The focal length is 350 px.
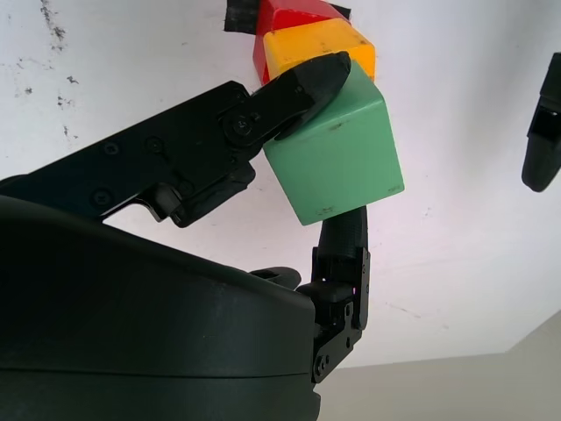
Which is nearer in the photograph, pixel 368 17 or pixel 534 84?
pixel 368 17

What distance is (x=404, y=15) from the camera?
246 millimetres

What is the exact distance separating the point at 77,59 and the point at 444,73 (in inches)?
10.84

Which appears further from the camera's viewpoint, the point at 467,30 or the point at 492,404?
the point at 492,404

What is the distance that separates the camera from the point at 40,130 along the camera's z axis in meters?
0.254

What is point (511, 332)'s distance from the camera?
0.725 meters

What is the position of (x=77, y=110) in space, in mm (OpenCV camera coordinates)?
(-153, -73, 249)

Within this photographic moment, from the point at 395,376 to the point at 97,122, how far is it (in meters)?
0.763

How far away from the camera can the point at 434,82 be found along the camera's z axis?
28.7 cm

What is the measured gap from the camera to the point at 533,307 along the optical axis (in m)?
0.657

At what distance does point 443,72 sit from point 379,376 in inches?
25.91

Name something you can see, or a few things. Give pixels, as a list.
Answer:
- green block (337,150)

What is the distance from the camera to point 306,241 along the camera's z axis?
395 millimetres

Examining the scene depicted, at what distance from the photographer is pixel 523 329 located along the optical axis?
0.722 meters

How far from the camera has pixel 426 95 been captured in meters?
0.294

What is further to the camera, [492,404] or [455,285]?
[492,404]

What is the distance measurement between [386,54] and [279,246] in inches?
8.81

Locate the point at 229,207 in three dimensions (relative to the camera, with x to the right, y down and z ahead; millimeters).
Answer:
(-58, -4, 340)
